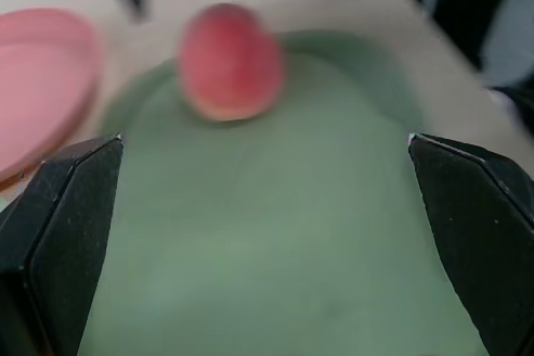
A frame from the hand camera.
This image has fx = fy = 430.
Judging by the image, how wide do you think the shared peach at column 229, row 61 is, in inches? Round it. about 2 in
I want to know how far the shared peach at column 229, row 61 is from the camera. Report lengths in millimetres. about 237 mm
